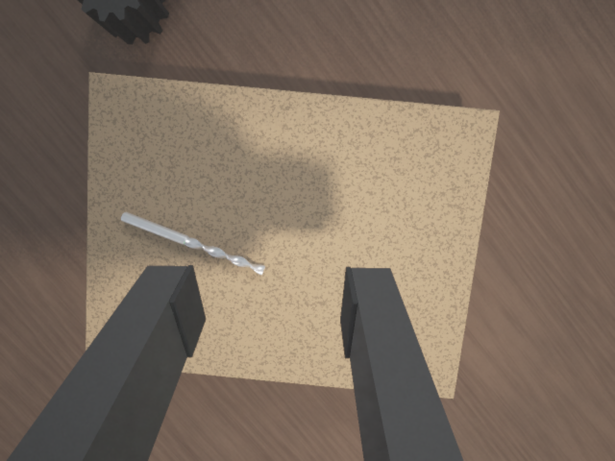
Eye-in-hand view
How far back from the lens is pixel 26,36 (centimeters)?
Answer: 16.5 cm
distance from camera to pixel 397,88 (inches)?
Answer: 6.5 in
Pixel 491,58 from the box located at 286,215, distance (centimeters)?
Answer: 14.4 cm
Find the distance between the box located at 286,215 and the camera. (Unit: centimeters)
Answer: 14.4 cm
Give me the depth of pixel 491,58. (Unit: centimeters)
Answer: 16.3 cm
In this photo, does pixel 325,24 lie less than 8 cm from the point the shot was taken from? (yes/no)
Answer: no
